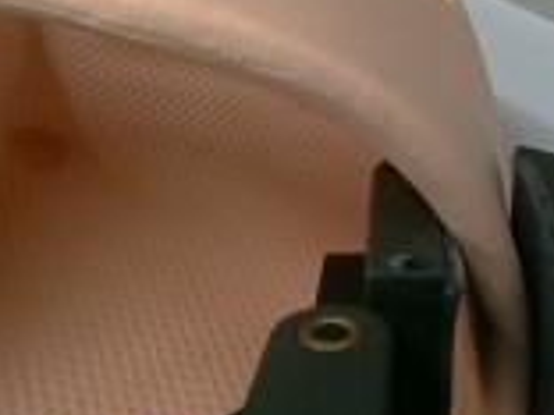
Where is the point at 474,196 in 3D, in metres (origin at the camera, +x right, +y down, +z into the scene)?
(0.021, -0.001, 0.081)

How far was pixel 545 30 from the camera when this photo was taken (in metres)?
0.244

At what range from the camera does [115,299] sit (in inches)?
6.38

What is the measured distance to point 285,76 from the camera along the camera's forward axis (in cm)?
7.4

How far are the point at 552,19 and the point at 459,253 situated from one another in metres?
0.190

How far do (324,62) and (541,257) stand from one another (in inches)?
1.20

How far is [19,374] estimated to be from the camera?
146 millimetres

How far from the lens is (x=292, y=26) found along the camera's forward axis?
75mm

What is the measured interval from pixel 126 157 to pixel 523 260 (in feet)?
0.365

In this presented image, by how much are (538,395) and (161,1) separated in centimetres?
5.6

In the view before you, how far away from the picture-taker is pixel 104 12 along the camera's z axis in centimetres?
7.5

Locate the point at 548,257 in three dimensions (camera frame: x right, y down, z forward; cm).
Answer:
(2.8, 0.5, 7.6)

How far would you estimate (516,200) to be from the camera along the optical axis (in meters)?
0.092

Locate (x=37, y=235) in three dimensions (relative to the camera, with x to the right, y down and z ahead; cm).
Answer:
(-4.9, 0.6, 17.2)

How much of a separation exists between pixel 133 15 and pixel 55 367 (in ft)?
0.298

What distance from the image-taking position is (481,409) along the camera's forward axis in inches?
3.44

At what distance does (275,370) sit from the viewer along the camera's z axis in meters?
0.066
